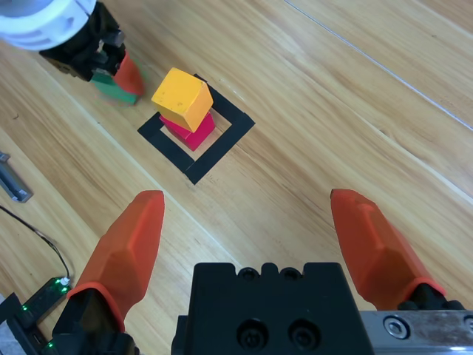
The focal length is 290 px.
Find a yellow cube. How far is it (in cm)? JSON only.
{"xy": [182, 99], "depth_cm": 27.0}
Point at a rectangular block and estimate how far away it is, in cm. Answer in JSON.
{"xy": [193, 140], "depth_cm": 32.5}
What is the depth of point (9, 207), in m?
0.346
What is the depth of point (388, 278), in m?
0.103
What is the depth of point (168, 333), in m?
0.301
